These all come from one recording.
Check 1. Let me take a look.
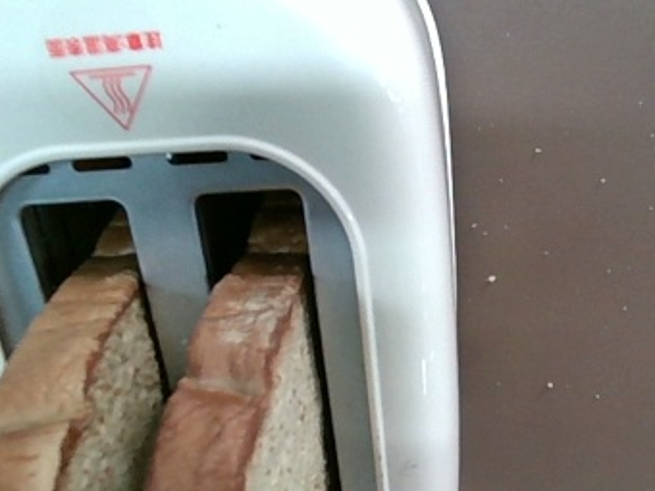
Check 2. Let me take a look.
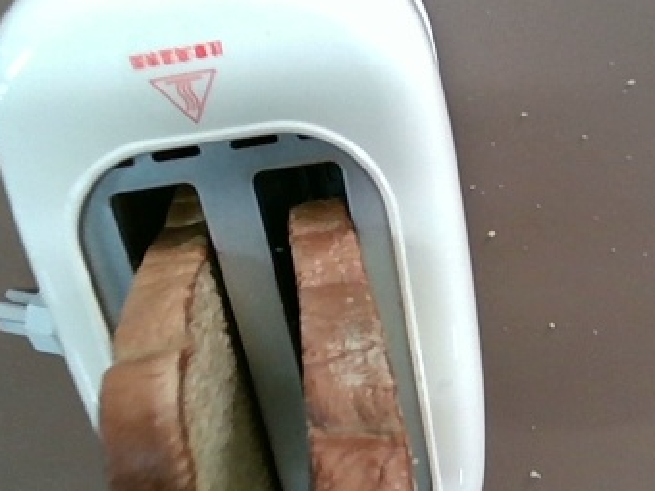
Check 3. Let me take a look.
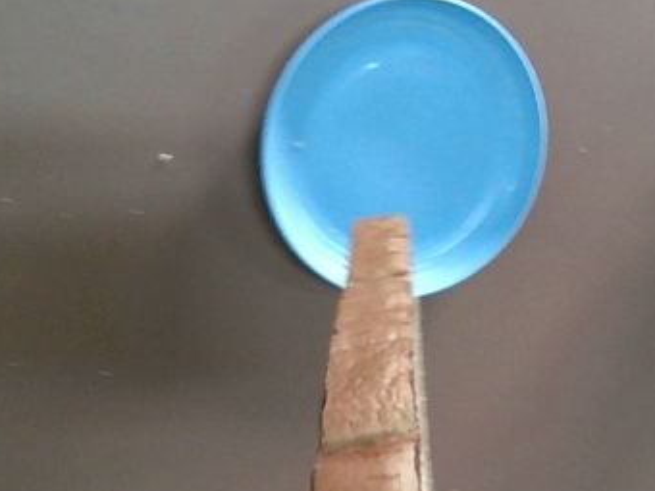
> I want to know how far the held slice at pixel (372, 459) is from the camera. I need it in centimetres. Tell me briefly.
Roughly 12.0 centimetres from the viewpoint.
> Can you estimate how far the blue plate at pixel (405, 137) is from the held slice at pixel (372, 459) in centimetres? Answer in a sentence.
It comes to 40.1 centimetres.
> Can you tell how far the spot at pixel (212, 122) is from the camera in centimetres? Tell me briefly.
Roughly 46.7 centimetres.
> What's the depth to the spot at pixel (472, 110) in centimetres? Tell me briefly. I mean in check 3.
Roughly 51.1 centimetres.
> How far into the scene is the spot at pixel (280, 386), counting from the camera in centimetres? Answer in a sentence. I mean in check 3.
That's 53.5 centimetres.
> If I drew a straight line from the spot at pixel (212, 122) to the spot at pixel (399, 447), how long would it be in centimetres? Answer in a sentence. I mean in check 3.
I get 36.9 centimetres.
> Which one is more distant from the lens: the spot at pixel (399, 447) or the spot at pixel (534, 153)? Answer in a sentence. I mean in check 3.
It would be the spot at pixel (534, 153).
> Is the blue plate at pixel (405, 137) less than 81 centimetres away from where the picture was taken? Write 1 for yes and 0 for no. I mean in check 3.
1
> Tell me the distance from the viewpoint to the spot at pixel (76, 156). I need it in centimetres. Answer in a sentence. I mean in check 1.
The spot at pixel (76, 156) sits about 17.4 centimetres away.
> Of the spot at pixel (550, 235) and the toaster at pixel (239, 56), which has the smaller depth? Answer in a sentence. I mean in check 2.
The toaster at pixel (239, 56) is closer to the camera.
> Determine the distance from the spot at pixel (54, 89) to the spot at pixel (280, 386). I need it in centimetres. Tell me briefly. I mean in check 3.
Around 23.8 centimetres, point to point.
